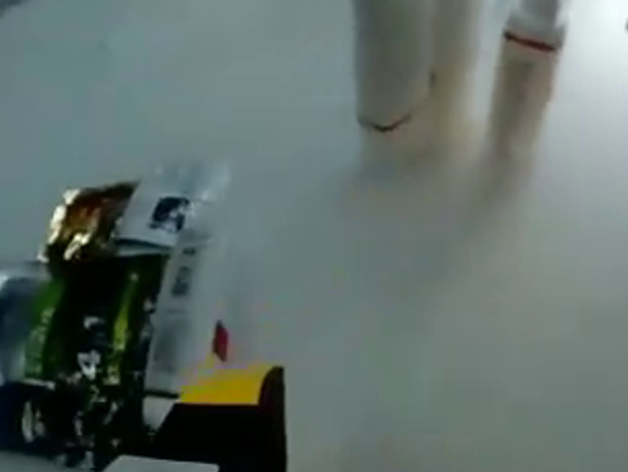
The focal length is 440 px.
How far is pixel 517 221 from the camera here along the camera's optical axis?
209 mm

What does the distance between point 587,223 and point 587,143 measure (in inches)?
2.86

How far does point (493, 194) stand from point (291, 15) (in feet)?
0.950

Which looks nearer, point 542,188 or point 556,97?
point 542,188

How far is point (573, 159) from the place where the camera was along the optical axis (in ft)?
0.751

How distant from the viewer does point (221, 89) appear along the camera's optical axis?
1.065 feet

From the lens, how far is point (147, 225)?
0.243 meters

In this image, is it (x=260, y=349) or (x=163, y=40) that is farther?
(x=163, y=40)

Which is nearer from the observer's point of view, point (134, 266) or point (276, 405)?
point (276, 405)

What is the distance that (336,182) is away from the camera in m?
0.245

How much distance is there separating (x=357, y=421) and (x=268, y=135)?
0.185 m

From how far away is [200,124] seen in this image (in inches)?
11.77

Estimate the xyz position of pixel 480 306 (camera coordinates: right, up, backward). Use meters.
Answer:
(0.073, -0.033, -0.185)

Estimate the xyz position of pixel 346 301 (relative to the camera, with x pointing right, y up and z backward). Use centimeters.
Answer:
(1.4, -3.0, -19.9)

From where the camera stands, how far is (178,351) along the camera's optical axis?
164 millimetres

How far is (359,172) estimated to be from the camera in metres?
0.248

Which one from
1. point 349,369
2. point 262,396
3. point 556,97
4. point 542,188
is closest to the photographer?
point 262,396

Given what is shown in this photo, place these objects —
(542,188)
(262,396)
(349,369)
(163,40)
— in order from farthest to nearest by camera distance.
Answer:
(163,40) → (542,188) → (349,369) → (262,396)

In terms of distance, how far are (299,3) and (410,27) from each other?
285mm

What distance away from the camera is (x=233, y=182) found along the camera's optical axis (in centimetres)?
25.7

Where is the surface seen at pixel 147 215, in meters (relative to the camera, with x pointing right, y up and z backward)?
(-0.102, 0.009, -0.248)

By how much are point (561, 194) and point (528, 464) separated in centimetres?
15.1

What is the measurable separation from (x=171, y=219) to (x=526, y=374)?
198mm
